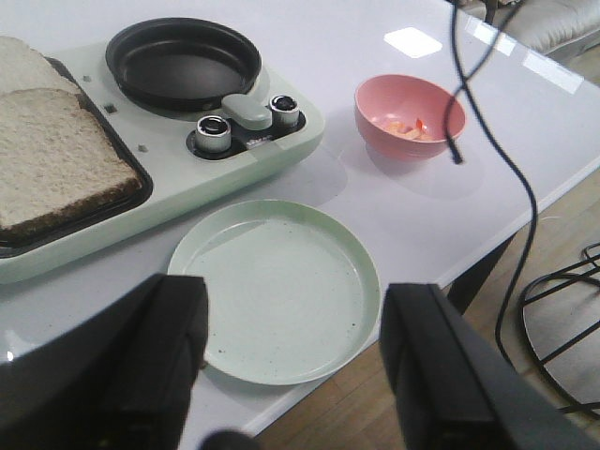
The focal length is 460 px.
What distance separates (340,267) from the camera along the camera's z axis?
0.440 meters

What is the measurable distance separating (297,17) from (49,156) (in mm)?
530

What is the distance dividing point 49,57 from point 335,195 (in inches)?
13.70

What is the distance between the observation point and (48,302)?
0.381 m

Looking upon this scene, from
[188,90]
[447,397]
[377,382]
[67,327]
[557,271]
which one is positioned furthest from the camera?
[557,271]

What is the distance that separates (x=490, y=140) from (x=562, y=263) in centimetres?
114.8

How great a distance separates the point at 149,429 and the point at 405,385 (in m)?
0.049

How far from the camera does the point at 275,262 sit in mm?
433

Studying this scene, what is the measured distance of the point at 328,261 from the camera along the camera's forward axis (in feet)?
1.455

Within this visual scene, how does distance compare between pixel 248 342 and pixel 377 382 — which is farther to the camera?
pixel 377 382

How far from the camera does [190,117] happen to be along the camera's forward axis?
0.474 meters

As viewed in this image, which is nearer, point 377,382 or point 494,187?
point 494,187

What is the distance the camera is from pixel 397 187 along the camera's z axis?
21.15 inches

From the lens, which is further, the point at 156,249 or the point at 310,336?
the point at 156,249

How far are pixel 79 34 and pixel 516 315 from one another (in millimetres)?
1325

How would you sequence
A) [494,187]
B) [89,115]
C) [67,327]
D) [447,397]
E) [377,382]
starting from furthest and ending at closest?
[377,382] → [494,187] → [89,115] → [67,327] → [447,397]

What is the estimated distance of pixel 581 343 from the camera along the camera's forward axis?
133.9 centimetres

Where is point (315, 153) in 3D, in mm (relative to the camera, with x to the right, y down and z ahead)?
(18, -62, 557)

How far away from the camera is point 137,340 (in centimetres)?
8.7

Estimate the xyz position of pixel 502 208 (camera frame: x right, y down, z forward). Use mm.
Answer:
(235, 5, 537)

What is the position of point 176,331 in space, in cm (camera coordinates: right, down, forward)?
(-2.4, 2.5, 9.0)

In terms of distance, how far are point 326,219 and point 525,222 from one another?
0.240 metres

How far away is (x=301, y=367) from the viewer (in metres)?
0.366
